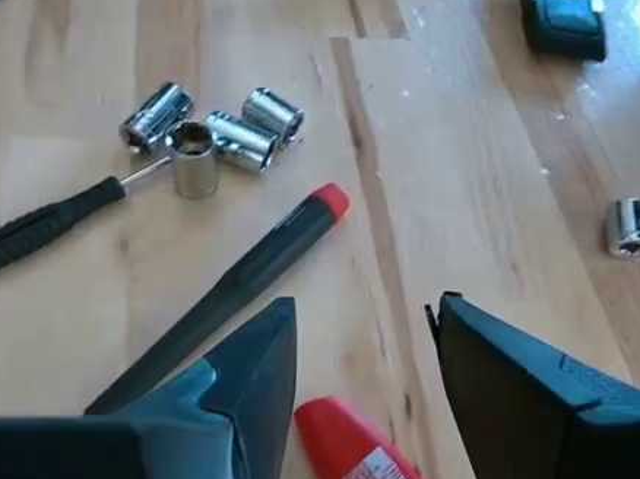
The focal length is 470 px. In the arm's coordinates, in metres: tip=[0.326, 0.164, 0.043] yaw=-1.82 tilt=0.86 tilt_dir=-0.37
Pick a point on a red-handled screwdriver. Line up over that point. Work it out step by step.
Red-handled screwdriver: pixel (347, 453)
Spot straight below the gripper: (335, 369)
Error right in the image: about 0.002 m
Error up in the image: about -0.026 m
Image right, in the arm's axes = (cos(yaw), sin(yaw)) = (cos(-1.82), sin(-1.82)) = (-0.247, -0.969)
Image up, in the arm's axes = (-sin(yaw), cos(yaw)) = (0.969, -0.247)
Move = error right * image right + error up * image up = 0.002 * (-0.247, -0.969) + (-0.026) * (0.969, -0.247) = (-0.026, 0.004) m
New position = tip + move = (0.326, 0.164) + (-0.026, 0.004) = (0.300, 0.168) m
Length of the move = sqrt((-0.026)^2 + 0.004^2) = 0.026 m
Already lined up (within 0.02 m)? 0.026 >= 0.02, so no
